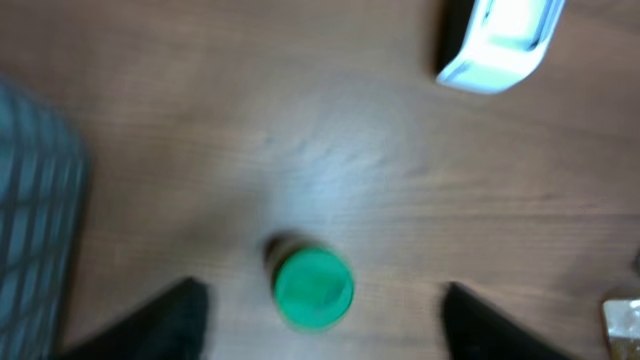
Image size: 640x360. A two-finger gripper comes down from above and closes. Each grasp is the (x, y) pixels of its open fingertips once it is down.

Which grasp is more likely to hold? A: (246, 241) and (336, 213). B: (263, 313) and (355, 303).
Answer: B

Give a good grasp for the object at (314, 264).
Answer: [[266, 308], [348, 250]]

